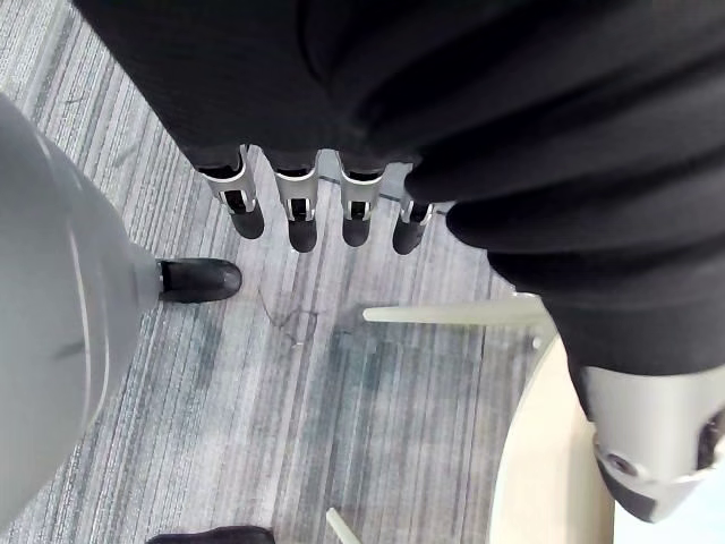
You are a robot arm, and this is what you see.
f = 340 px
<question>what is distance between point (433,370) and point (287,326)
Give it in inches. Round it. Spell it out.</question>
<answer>twelve inches</answer>
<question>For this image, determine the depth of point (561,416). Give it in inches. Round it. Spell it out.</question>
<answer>nine inches</answer>
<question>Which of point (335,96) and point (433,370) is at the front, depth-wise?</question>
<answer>point (335,96)</answer>
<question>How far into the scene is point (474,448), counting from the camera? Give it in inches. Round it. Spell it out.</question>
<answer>twenty-eight inches</answer>
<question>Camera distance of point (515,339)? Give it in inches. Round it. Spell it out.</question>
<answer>thirty inches</answer>
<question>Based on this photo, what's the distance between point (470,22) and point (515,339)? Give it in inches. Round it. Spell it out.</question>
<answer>thirty-one inches</answer>
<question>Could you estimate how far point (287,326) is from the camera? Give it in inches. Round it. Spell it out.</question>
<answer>twenty-three inches</answer>
